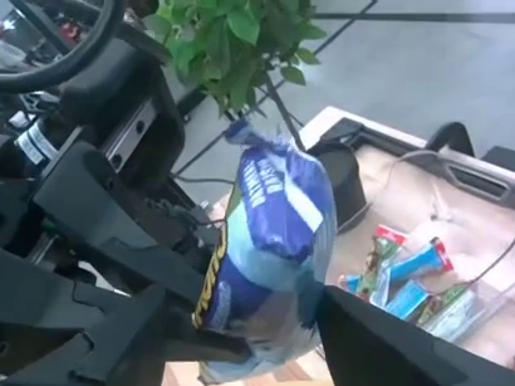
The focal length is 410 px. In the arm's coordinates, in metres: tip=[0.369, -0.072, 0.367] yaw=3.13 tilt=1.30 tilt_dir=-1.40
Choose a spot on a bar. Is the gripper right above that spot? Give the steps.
Bar: at (274, 245)
Spot straight below the gripper: (245, 299)
Offset right in the picture ≈ 0.018 m
Offset up in the picture ≈ -0.009 m (measured in the arm's xy plane; from this camera angle, the point appears above the landing spot)
Picture right, in the arm's axes = (cos(yaw), sin(yaw)) = (cos(3.13), sin(3.13)) = (-1.000, 0.012)
Picture up, in the arm's axes = (-sin(yaw), cos(yaw)) = (-0.012, -1.000)
Move = offset right * picture right + offset up * picture up = 0.018 * (-1.000, 0.012) + (-0.009) * (-0.012, -1.000) = (-0.018, 0.009) m
New position = tip + move = (0.369, -0.072) + (-0.018, 0.009) = (0.351, -0.063) m
Distance to move = sqrt((-0.018)^2 + 0.009^2) = 0.02012 m
Lined up (within 0.02 m)? 0.02012 >= 0.02, so no
